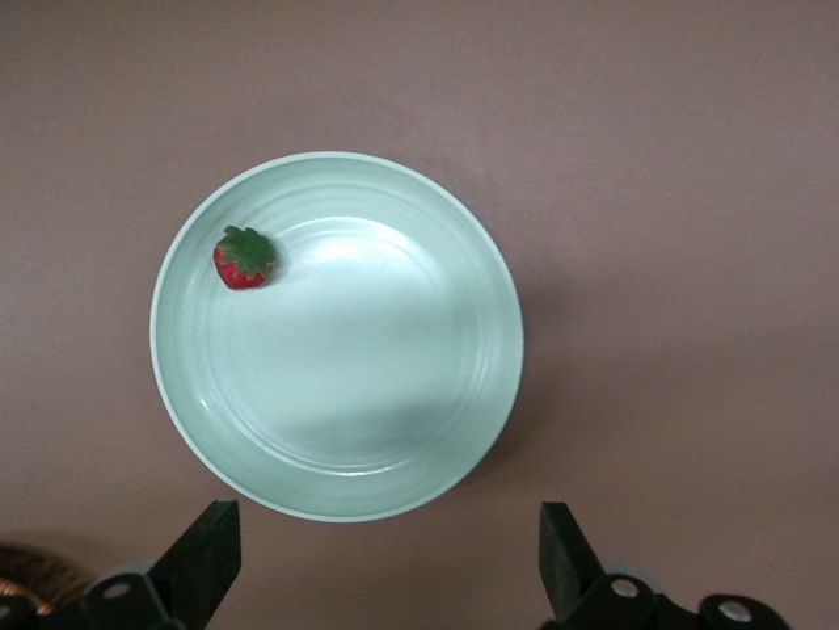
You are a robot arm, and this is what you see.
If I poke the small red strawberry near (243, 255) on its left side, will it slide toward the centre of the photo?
yes

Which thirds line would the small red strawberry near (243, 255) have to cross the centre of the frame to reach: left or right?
right

